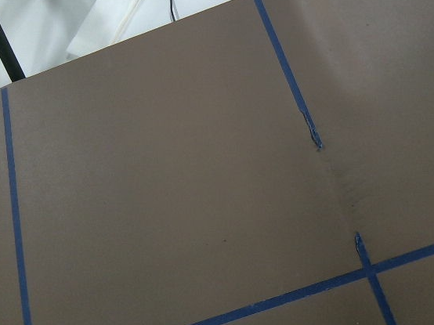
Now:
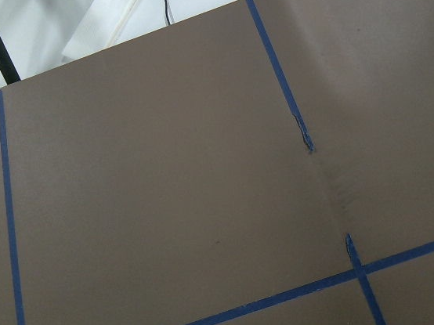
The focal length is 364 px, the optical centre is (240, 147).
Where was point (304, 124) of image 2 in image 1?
[312, 121]
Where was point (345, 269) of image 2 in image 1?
[354, 268]
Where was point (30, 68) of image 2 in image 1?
[35, 66]
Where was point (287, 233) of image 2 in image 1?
[296, 232]
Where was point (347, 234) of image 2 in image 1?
[356, 233]
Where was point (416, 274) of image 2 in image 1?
[427, 273]
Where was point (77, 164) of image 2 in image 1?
[82, 162]
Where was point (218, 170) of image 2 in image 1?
[224, 168]
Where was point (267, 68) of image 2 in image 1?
[274, 64]
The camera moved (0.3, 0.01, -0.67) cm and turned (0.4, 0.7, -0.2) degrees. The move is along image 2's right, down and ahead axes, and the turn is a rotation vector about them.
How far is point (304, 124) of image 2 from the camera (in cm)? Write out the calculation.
Same point in image 1: (312, 121)
Lens distortion: small
Corrected for the turn = (312, 121) rotated by (-0.4, -0.7, 0.2) degrees = (307, 124)
Shift in x = 307 - 304 = 3 px, too small to triangulate
Depth ≈ 46.4 cm
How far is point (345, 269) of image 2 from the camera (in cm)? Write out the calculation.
Same point in image 1: (354, 268)
Lens distortion: small
Corrected for the turn = (354, 268) rotated by (-0.4, -0.7, 0.2) degrees = (349, 271)
Shift in x = 349 - 345 = 4 px, too small to triangulate
Depth ≈ 40.7 cm
